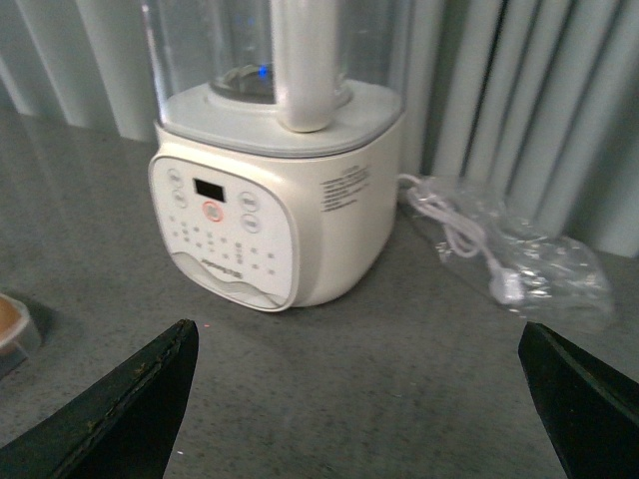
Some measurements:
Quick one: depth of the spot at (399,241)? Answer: 48.5 cm
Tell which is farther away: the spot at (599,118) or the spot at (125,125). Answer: the spot at (125,125)
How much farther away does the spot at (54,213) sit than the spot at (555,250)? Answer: 14.9 cm
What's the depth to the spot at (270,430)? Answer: 29.1 cm
